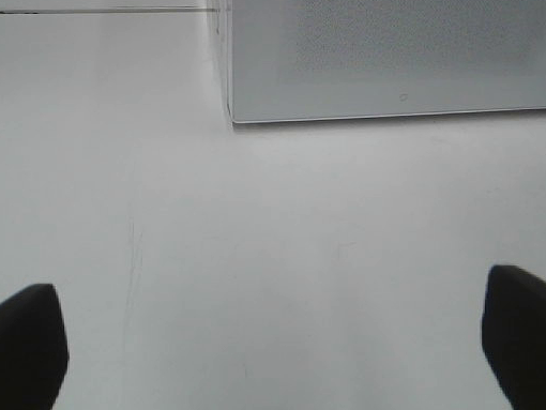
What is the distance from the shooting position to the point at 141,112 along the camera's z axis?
1.827ft

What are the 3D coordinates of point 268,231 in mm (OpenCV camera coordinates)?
(-4, 23, 463)

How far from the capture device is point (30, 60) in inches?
23.96

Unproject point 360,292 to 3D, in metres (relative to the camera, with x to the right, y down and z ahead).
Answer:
(0.070, 0.070, 0.427)

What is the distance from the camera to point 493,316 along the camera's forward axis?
0.12 metres

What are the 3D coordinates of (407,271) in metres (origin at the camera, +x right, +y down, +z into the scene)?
(0.111, 0.055, 0.441)

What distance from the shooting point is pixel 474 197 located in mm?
498

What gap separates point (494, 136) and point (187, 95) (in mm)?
331

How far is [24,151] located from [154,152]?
0.12m

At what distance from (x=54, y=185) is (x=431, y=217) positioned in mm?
346

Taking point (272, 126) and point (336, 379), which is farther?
point (272, 126)

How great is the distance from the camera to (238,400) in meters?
0.37

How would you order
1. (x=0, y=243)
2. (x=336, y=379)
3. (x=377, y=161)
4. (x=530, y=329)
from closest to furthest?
1. (x=530, y=329)
2. (x=336, y=379)
3. (x=0, y=243)
4. (x=377, y=161)

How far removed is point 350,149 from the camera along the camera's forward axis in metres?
0.53

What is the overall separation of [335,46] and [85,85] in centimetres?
28.8

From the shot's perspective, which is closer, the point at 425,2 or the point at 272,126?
the point at 425,2

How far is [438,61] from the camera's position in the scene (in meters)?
0.50

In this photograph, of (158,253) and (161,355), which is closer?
(161,355)

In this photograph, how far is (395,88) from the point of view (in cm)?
51.7

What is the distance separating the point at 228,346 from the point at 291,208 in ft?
0.47

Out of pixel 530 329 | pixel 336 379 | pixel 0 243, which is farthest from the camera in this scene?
pixel 0 243

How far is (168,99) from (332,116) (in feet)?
0.59

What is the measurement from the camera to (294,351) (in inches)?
15.45
